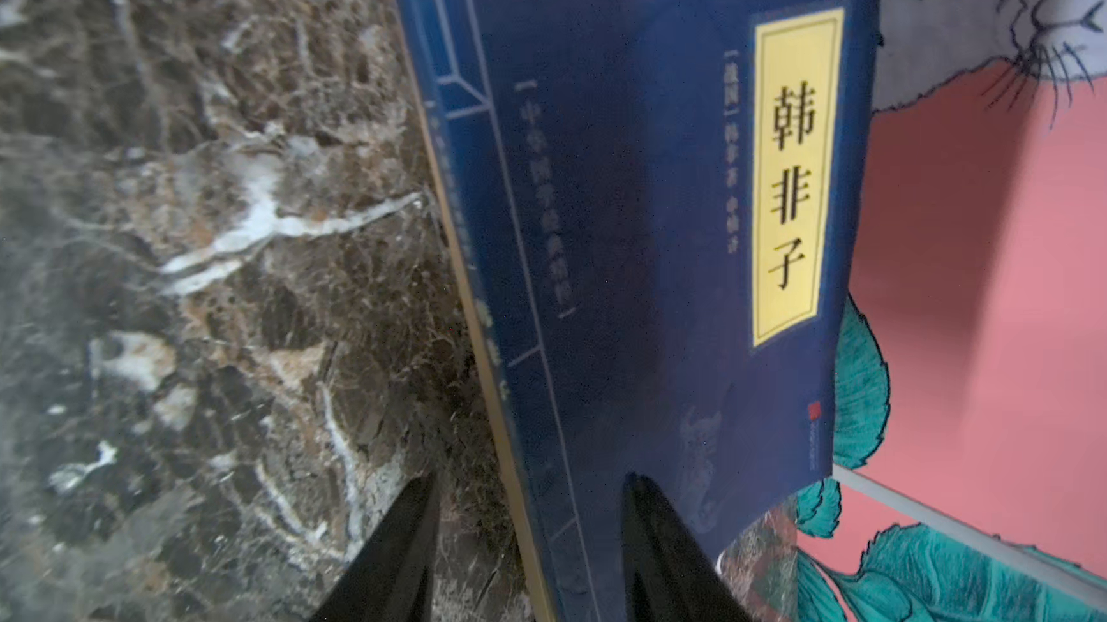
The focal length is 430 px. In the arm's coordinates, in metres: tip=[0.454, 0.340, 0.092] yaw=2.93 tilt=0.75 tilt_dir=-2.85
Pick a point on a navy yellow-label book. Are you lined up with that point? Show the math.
Navy yellow-label book: pixel (649, 191)
Going straight down, the gripper lands at: (392, 389)
Offset right in the image ≈ 0.040 m
Offset up in the image ≈ 0.063 m
Image right, in the arm's axes = (cos(yaw), sin(yaw)) = (cos(2.93), sin(2.93)) = (-0.978, 0.210)
Image up, in the arm's axes = (-sin(yaw), cos(yaw)) = (-0.210, -0.978)
Move = offset right × image right + offset up × image up = 0.040 × (-0.978, 0.210) + 0.063 × (-0.210, -0.978) = (-0.052, -0.053) m
New position = tip + move = (0.454, 0.340) + (-0.052, -0.053) = (0.402, 0.287) m
Length of the move = √((-0.052)² + (-0.053)²) = 0.074 m
Lined up (within 0.02 m)? 0.074 ≥ 0.02, so no
